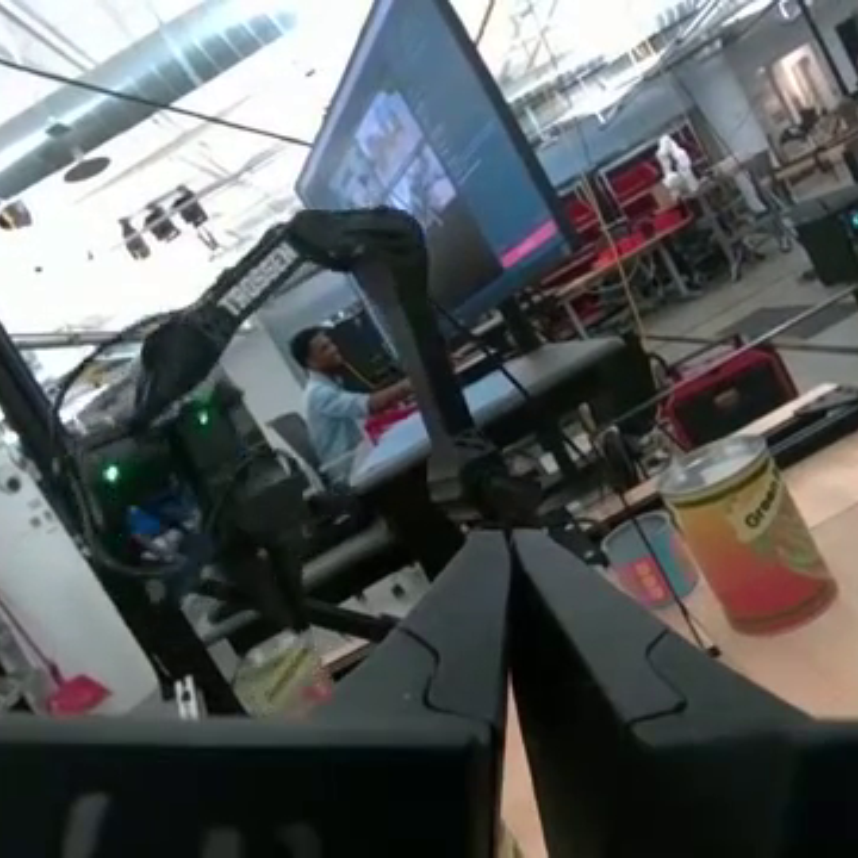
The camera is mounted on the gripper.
narrower than 0.03 m, the can at pixel [751, 546]?
no
Give me a length estimate for the can at pixel [751, 546]. Roughly is fine.
0.12 m
